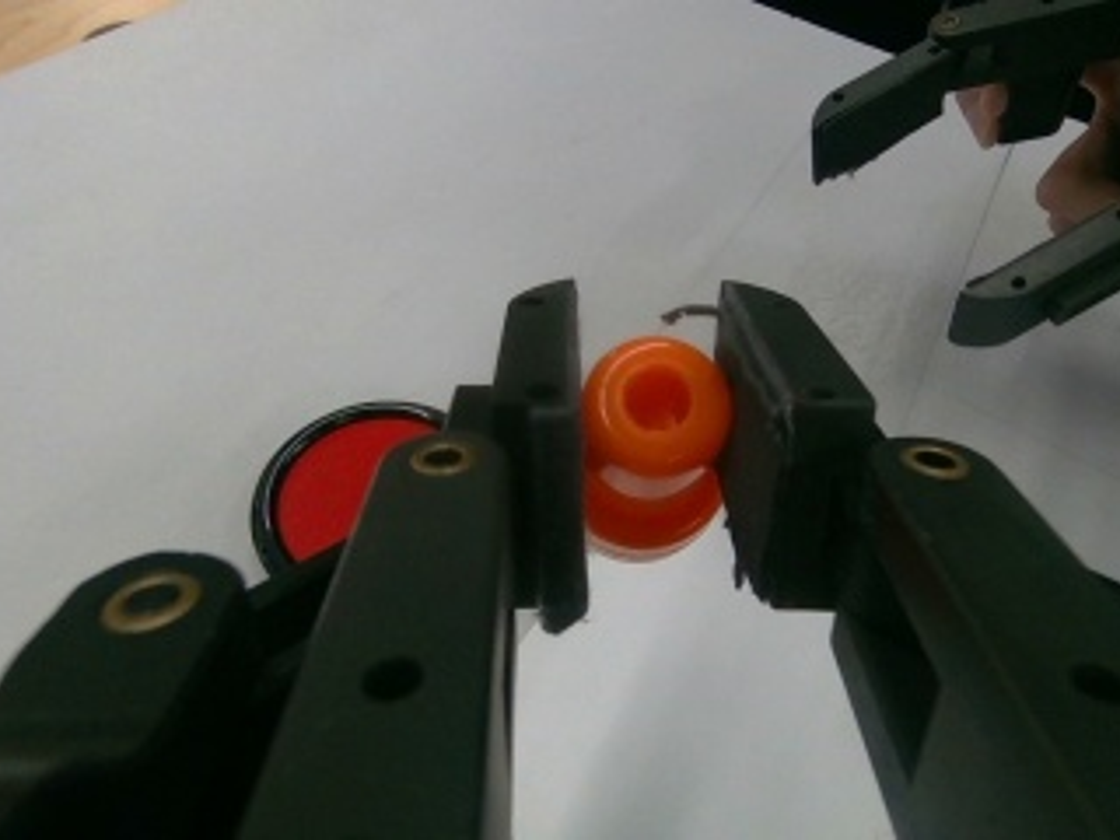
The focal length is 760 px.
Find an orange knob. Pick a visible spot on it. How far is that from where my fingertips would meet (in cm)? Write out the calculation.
Where the fingertips would meet: at (628, 387), depth ≈ 10.8 cm
Orange knob: at (659, 411), depth ≈ 10.7 cm
Forward = object depth − fingertip depth = 10.7 − 10.8 = -0.1 cm
Right of the fingertips ≈ 0.4 cm
Down from the fingertips ≈ 0.3 cm
Total distance = √(forward² + right² + down²) = √((-0.1)² + 0.4² + 0.3²) = 0.5 cm
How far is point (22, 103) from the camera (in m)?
0.309
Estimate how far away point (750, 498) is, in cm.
9.4
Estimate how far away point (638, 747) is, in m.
0.191
